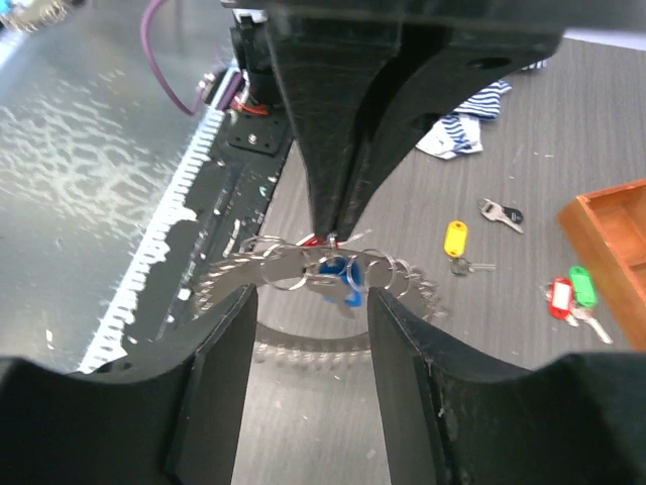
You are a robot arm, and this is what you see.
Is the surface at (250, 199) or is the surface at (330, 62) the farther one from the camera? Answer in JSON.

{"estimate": "surface at (250, 199)"}

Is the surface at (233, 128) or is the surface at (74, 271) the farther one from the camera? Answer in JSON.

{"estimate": "surface at (233, 128)"}

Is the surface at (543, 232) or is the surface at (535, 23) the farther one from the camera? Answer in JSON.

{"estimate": "surface at (543, 232)"}

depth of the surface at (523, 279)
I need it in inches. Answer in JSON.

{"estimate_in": 17.7}

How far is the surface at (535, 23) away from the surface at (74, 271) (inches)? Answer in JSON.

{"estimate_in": 19.8}

